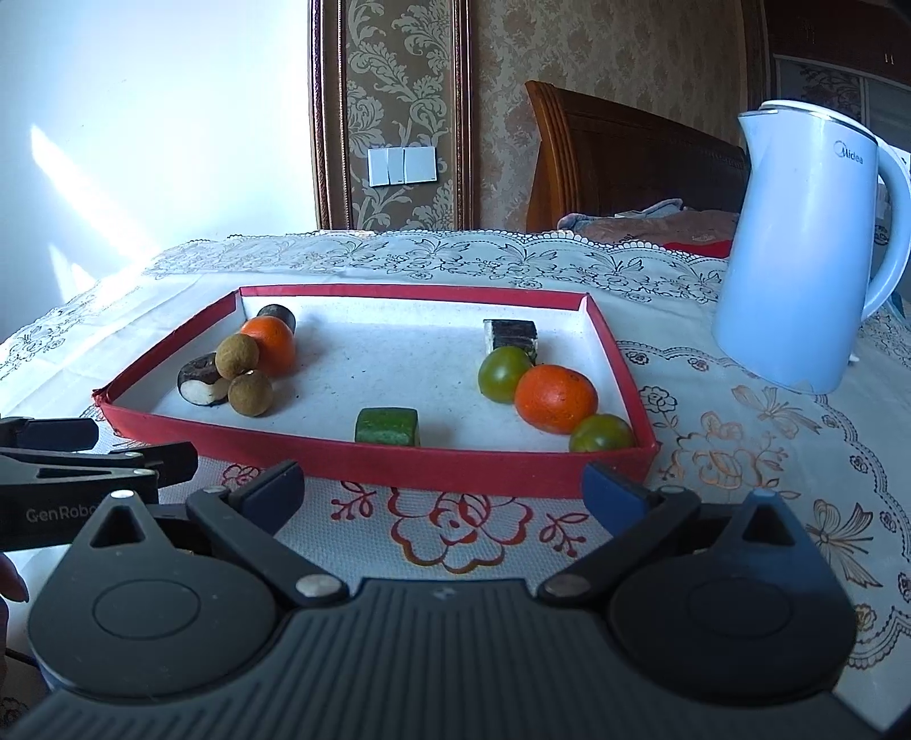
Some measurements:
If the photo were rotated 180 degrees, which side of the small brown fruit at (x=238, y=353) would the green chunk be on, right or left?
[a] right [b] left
[b]
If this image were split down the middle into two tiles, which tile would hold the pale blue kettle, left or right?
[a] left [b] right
[b]
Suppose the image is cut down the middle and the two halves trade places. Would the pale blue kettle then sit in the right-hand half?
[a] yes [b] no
[b]
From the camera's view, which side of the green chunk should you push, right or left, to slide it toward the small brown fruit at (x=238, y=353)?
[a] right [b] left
[a]
